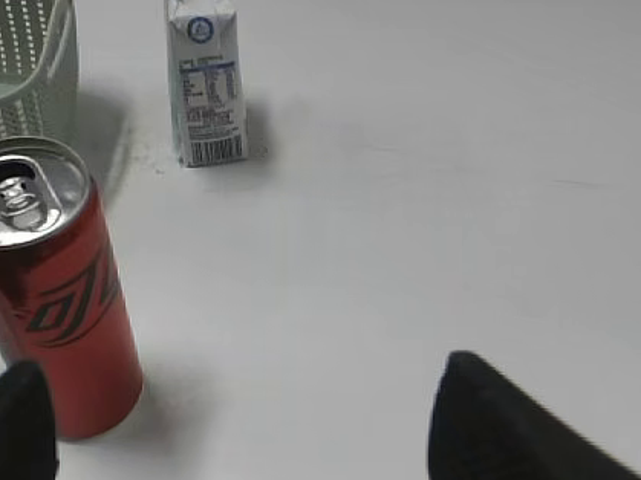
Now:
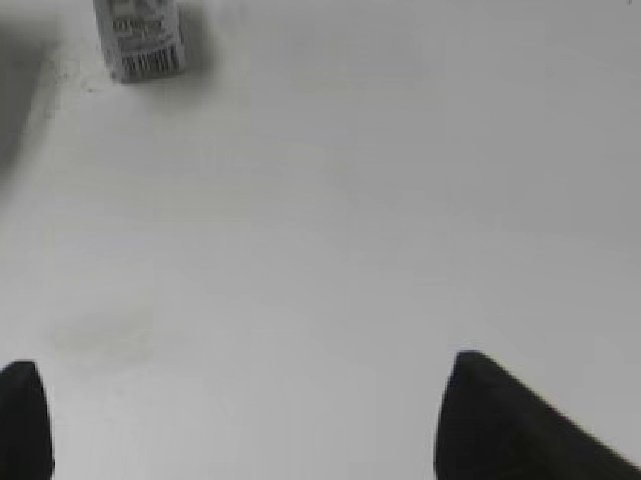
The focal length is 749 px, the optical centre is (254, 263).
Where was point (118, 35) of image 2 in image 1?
[190, 124]
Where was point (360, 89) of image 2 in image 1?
[409, 185]
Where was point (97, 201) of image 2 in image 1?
[157, 271]
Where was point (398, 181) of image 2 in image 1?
[443, 271]
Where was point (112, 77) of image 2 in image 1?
[179, 161]
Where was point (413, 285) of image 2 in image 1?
hidden
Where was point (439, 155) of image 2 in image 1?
[484, 249]
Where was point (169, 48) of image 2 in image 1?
[234, 137]
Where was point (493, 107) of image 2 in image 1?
[537, 209]
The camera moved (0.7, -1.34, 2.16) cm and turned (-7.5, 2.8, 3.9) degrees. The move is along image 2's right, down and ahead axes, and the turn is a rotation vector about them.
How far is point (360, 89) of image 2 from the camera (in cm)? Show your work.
Same point in image 1: (409, 185)
Lens distortion: small
Corrected for the turn = (409, 185) rotated by (7.5, -2.8, -3.9) degrees = (365, 76)
Parallax in y = 76 - 89 = -13 px
Pixels from centre = 76 - 263 = -187 px
Depth = (focal length * move down - pixels from centre * move ahead) / parallax = (749 * (-1.34) - (-187) * 2.16) / (-13) = (-1003.66 - (-403.92)) / (-13) = -599.74 / (-13) = 46.1 cm
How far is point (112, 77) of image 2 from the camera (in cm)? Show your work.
Same point in image 1: (179, 161)
Lens distortion: small
Corrected for the turn = (179, 161) rotated by (7.5, -2.8, -3.9) degrees = (129, 65)
Parallax in x = 129 - 112 = 17 px
Pixels from centre = 129 - 254 = -125 px
Depth = (focal length * move right - pixels from centre * move ahead) / parallax = (749 * 0.7 - (-125) * 2.16) / 17 = (524.3 - (-270)) / 17 = 794.3 / 17 = 46.7 cm
